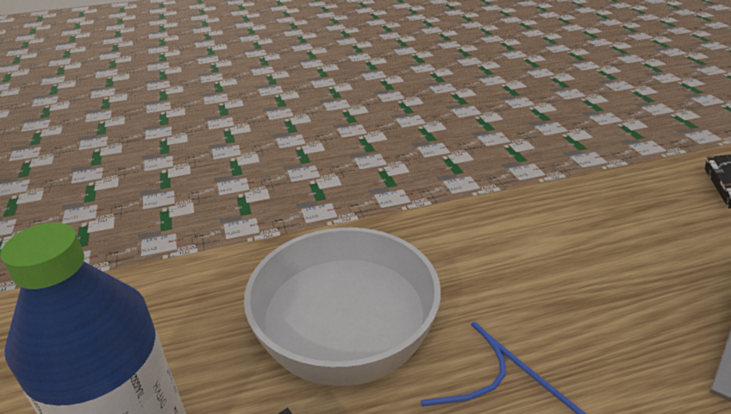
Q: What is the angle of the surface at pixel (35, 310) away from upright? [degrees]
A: approximately 30 degrees
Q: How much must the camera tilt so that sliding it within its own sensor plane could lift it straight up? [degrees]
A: approximately 36 degrees
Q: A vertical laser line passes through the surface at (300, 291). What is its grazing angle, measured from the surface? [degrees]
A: approximately 90 degrees
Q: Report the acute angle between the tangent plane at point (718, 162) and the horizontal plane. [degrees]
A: approximately 12 degrees
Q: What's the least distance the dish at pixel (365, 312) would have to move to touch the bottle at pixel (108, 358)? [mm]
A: approximately 62 mm
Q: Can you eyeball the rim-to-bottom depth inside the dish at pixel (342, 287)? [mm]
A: approximately 26 mm
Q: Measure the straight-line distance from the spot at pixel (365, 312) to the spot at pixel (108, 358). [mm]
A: approximately 212 mm
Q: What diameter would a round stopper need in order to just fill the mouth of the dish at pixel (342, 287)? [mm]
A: approximately 136 mm
